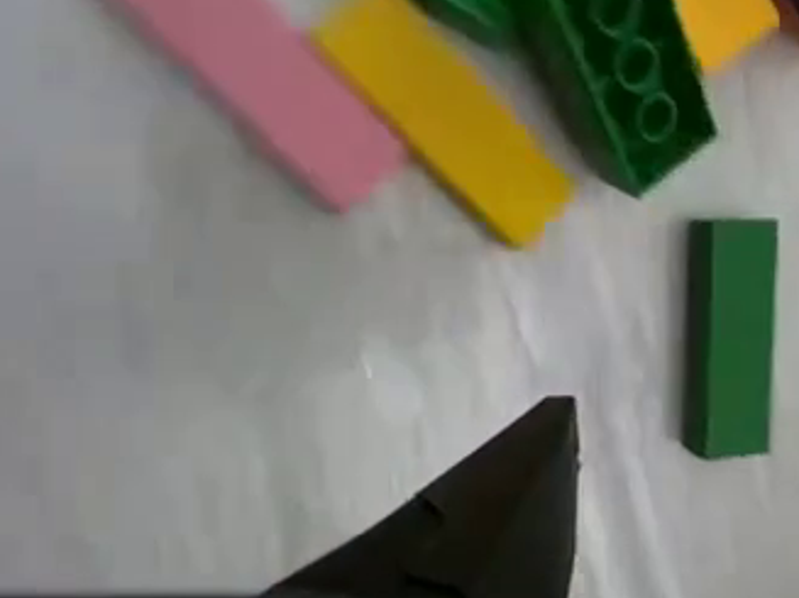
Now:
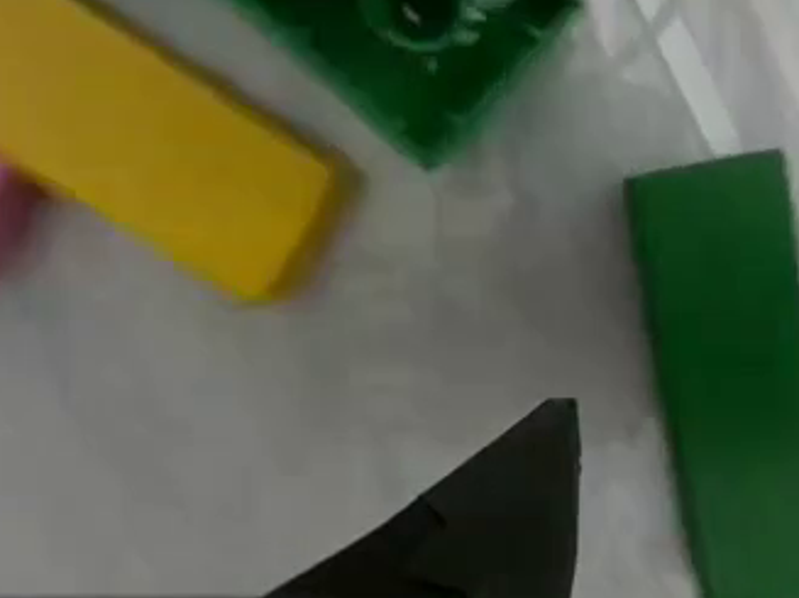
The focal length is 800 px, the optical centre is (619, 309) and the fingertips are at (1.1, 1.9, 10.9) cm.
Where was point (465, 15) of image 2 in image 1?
[667, 129]
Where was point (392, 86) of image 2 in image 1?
[629, 153]
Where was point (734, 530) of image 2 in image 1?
[723, 407]
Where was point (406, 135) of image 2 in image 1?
[636, 177]
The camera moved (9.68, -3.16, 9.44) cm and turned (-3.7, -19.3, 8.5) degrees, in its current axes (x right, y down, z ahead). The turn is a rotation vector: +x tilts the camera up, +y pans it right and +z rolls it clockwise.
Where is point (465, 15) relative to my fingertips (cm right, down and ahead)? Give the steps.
Match in image 1: (667, 129)
Lens distortion: small
Without the rotation = (667, 129) rotated by (3.7, 19.3, -8.5) degrees = (921, 30)
Parallax in x = 921 - 465 = 456 px
Pixels from centre = 921 - 619 = 302 px
Depth = (focal length * move right - pixels from centre * move ahead) / parallax = (800 * 9.68 - 302 * 9.44) / 456 = (7744 - 2850.88) / 456 = 4893.12 / 456 = 10.7 cm
Right of the camera = (x - centre x) * depth / focal length = (465 - 619) * 10.7 / 800 = -2.1 cm
Down from the camera = (y - centre y) * depth / focal length = (15 - 309) * 10.7 / 800 = -3.9 cm
Offset = (right, down, depth) - fingertips = (-2.1, -3.9, 10.7) - (1.1, 1.9, 10.9) = (-3.2, -5.8, -0.2) cm
Would closing now pinch that exact spot? no
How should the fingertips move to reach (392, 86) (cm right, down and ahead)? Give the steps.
Match in image 1: (629, 153)
Lens distortion: small
Without the rotation = (629, 153) rotated by (3.7, 19.3, -8.5) degrees = (882, 67)
Parallax in x = 882 - 392 = 490 px
Pixels from centre = 882 - 619 = 263 px
Depth = (focal length * move right - pixels from centre * move ahead) / parallax = (800 * 9.68 - 263 * 9.44) / 490 = (7744 - 2482.72) / 490 = 5261.28 / 490 = 10.7 cm
Right of the camera = (x - centre x) * depth / focal length = (392 - 619) * 10.7 / 800 = -3.0 cm
Down from the camera = (y - centre y) * depth / focal length = (86 - 309) * 10.7 / 800 = -3.0 cm
Offset = (right, down, depth) - fingertips = (-3.0, -3.0, 10.7) - (1.1, 1.9, 10.9) = (-4.1, -4.9, -0.2) cm
Would closing now pinch that exact spot? no
